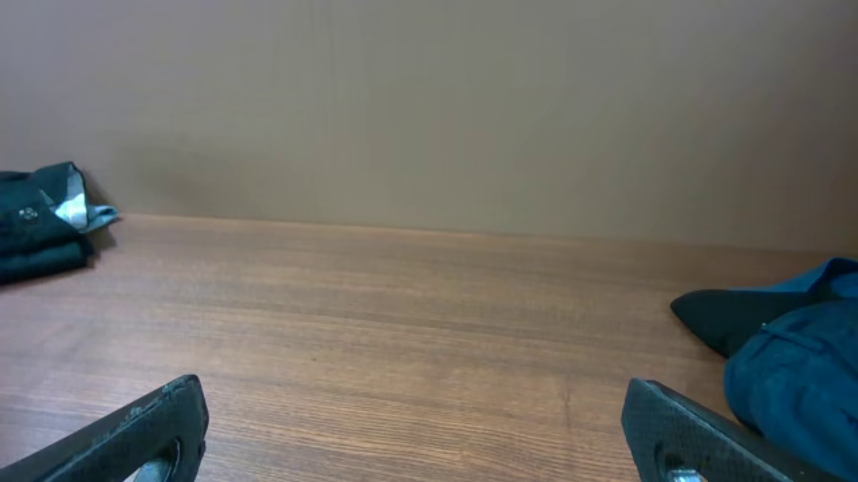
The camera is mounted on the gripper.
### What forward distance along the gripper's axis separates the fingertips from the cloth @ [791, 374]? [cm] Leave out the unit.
15.7

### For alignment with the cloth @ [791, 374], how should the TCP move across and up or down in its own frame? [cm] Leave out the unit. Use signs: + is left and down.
-24.7, 13.3

